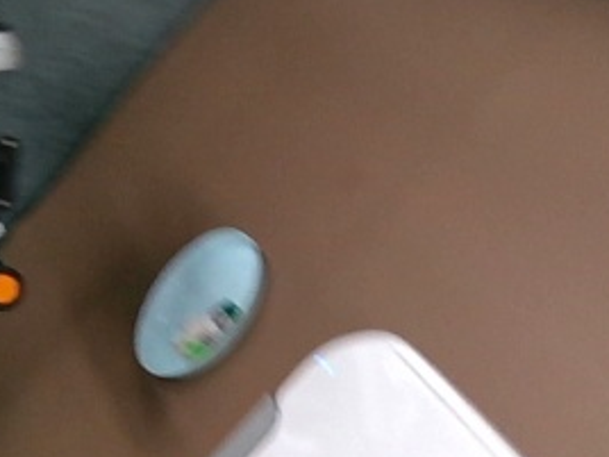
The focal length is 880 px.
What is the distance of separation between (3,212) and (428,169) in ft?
1.340

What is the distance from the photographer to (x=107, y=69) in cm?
153.1

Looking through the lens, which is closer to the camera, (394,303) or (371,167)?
(394,303)

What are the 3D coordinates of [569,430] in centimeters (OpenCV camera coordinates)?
(18.3, 13.9, 58.8)

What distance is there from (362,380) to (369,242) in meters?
0.347

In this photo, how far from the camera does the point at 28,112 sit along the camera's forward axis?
151.3cm

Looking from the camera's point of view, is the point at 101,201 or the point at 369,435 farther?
the point at 101,201

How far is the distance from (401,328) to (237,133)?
50.3 centimetres

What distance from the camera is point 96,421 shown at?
1.012m

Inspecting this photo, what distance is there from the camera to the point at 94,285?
48.01 inches

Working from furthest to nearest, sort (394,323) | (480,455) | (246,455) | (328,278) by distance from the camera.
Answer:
(328,278), (394,323), (246,455), (480,455)

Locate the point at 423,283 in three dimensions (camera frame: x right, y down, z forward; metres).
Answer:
(0.106, 0.049, 0.777)

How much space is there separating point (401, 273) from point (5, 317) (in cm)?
78.8

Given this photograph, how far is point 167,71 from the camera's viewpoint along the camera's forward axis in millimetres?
1480

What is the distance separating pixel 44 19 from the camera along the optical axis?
1473 millimetres

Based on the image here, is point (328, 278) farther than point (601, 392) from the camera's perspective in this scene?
Yes

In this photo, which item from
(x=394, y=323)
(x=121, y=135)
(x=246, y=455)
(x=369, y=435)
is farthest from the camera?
(x=121, y=135)

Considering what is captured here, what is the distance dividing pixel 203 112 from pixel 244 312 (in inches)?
18.16

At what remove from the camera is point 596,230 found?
2.226 feet

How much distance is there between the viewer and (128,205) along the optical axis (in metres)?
1.290

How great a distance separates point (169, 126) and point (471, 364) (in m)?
0.790

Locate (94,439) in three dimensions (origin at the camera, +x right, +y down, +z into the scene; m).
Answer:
(-0.240, 0.242, 0.996)

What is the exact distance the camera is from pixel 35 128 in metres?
1.523
